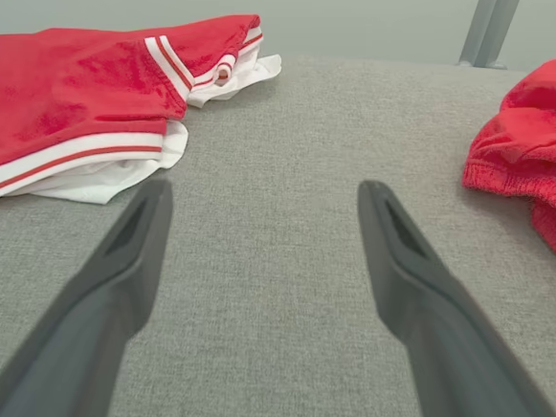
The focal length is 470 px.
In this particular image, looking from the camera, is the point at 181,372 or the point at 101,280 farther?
the point at 181,372

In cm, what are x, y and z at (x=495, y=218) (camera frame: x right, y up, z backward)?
(12.4, -0.5, -27.5)

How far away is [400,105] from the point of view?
1.203 feet

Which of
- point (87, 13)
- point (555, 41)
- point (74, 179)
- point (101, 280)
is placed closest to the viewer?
point (101, 280)

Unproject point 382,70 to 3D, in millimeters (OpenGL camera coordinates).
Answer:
(96, 128, -428)

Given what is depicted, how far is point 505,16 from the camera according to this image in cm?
72.4

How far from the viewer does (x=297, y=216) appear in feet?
0.864

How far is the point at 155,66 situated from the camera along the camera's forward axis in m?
0.299

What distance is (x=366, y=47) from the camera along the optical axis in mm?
738

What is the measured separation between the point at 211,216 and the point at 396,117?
171 mm

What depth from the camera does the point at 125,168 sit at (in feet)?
0.888

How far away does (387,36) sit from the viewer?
2.397 ft

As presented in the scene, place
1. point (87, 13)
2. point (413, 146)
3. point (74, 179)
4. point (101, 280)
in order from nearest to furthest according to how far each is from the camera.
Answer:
1. point (101, 280)
2. point (74, 179)
3. point (413, 146)
4. point (87, 13)

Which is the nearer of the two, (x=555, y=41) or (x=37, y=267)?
(x=37, y=267)

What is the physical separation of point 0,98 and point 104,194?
0.141 metres

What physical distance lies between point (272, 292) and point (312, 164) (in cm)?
10.1

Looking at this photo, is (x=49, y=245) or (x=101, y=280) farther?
(x=49, y=245)

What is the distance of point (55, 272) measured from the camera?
0.740ft

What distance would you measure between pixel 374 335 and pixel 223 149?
15.1 centimetres

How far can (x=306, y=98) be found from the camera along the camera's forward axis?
362 millimetres

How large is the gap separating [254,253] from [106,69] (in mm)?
162

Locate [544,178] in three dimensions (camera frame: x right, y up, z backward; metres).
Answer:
(0.139, 0.016, -0.251)
